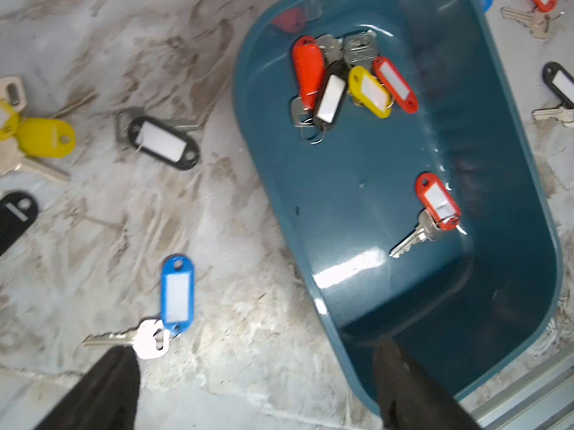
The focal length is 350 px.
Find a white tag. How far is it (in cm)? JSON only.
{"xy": [389, 73], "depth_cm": 25.7}
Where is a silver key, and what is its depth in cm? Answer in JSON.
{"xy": [148, 337], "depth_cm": 23.0}
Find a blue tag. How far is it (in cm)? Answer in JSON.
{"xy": [179, 269], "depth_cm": 23.2}
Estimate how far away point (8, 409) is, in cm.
21.3
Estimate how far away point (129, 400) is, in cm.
8.9
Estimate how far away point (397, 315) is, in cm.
26.8
